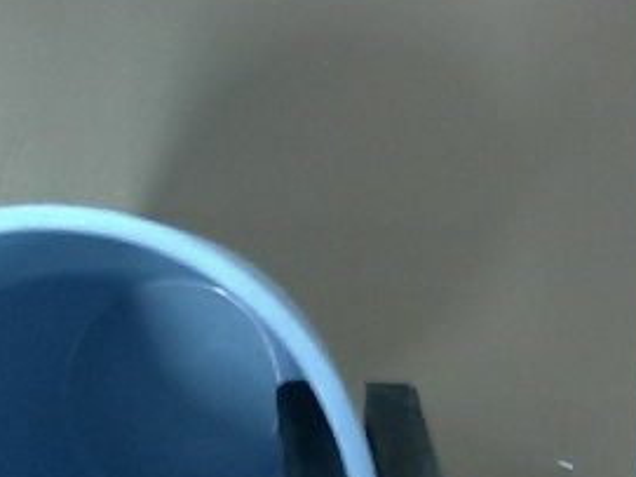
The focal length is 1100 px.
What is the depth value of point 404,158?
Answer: 26.1cm
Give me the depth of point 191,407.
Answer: 25.5cm
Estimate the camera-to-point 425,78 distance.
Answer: 25.9cm
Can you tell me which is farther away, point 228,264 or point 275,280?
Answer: point 275,280
